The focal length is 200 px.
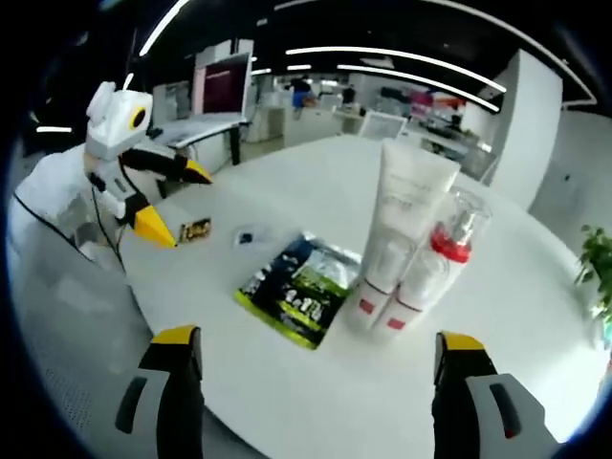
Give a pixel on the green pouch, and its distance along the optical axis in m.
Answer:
(299, 292), 0.243 m

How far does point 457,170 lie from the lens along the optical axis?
0.382 ft

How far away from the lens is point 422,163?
0.126 metres

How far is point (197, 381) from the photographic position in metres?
0.065

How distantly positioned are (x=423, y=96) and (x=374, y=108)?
1253mm

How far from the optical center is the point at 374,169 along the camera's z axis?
0.616 metres

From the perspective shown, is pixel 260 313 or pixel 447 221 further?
pixel 260 313

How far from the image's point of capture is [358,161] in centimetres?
66.6

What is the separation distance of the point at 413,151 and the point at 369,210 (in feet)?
0.933

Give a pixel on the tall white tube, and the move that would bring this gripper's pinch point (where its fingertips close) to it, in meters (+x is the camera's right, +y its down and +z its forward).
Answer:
(406,206), offset (0.058, -0.081, 0.019)

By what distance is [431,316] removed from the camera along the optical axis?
22.4 cm

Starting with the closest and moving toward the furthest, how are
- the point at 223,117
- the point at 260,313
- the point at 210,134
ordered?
the point at 260,313 → the point at 210,134 → the point at 223,117

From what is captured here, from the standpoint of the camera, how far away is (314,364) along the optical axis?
0.176 metres

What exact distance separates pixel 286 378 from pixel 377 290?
0.402ft

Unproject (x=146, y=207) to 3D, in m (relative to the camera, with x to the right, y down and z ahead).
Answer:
(-0.164, -0.031, 0.141)

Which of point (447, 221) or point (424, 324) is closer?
point (447, 221)

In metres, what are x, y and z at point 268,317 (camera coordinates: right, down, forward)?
(-0.056, 0.089, 0.212)

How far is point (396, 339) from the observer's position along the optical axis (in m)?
0.201

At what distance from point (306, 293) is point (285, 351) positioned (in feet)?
0.259
